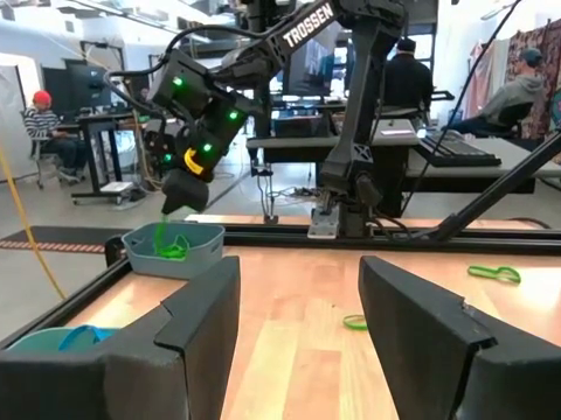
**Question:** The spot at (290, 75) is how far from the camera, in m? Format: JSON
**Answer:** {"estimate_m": 0.974}

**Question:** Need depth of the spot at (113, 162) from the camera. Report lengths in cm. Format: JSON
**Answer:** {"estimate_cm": 466.2}

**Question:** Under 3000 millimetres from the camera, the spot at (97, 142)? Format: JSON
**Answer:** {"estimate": false}

